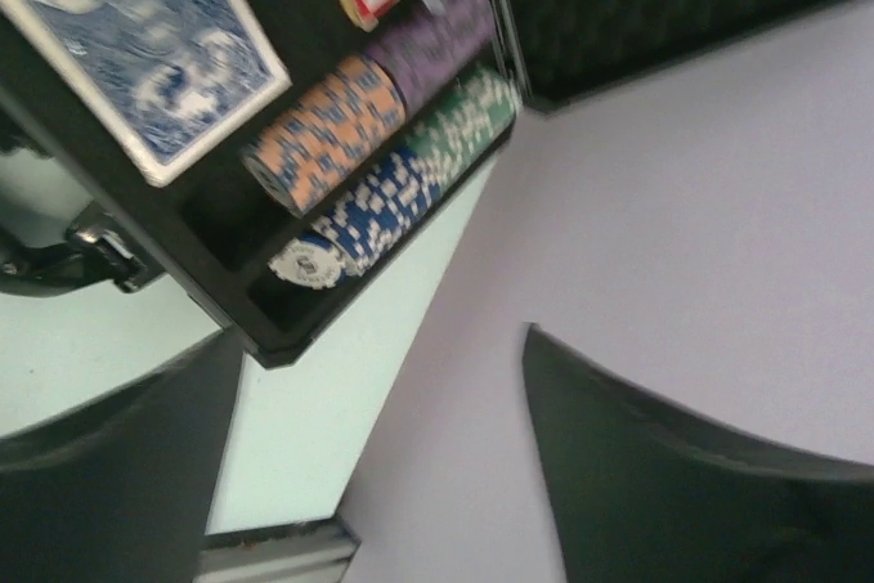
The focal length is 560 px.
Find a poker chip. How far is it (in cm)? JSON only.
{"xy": [322, 138], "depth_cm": 23.1}
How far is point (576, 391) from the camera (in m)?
0.102
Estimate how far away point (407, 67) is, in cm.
24.6
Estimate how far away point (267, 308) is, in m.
0.271
